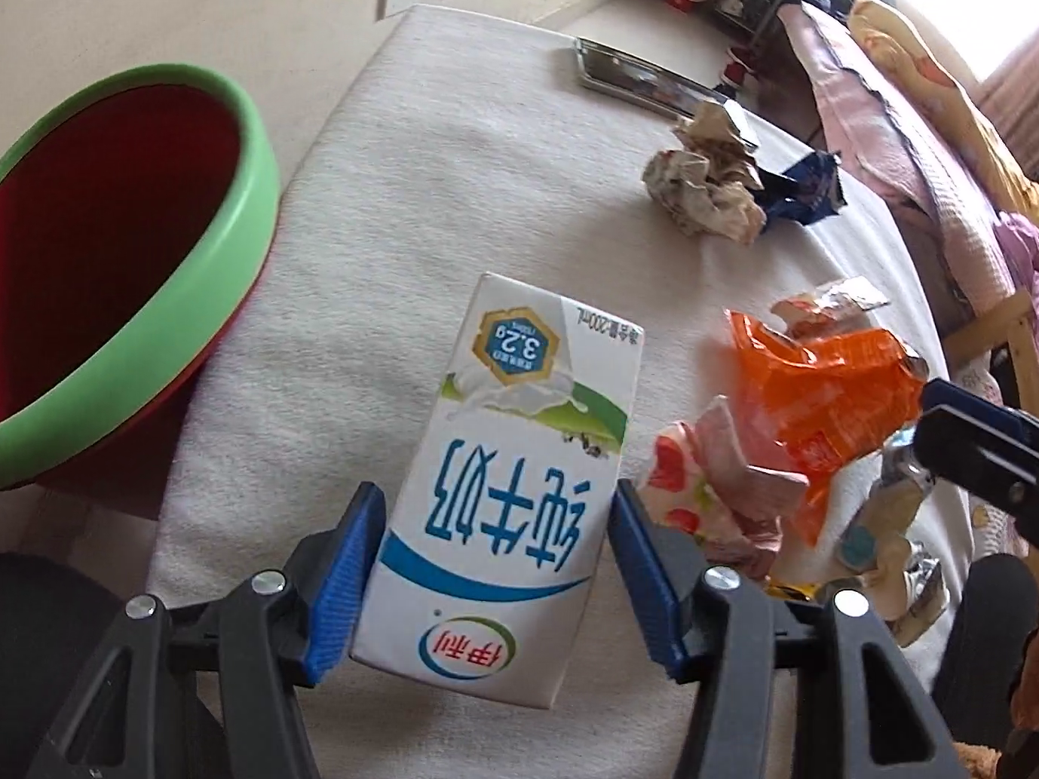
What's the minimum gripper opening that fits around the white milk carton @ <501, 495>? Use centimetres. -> I'd put it at 5.0 cm.
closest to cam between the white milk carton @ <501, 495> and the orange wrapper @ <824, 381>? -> That would be the white milk carton.
